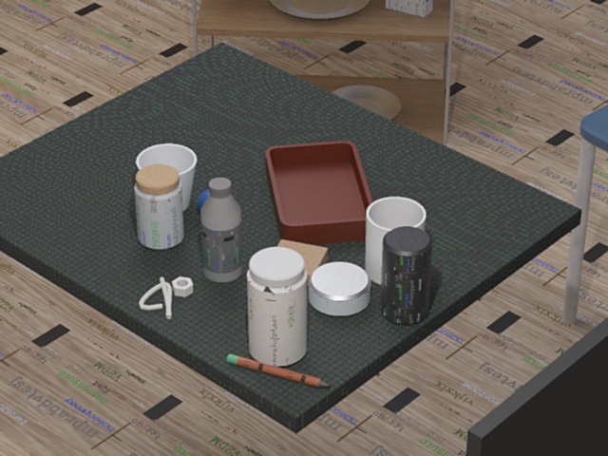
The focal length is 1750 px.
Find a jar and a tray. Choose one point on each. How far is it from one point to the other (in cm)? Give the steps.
Jar: pixel (159, 206), depth ≈ 245.1 cm
Tray: pixel (318, 192), depth ≈ 261.4 cm
Gap across the image ≈ 22.6 cm
Depth gap = 261.4 - 245.1 = 16.3 cm
Straight-line distance = sqrt(gap across the image^2 + depth gap^2) = sqrt(22.6^2 + 16.3^2) = 27.9 cm
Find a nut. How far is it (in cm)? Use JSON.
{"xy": [182, 287], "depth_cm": 240.7}
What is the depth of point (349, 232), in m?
2.507
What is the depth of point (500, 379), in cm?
333.4
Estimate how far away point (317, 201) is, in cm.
259.4
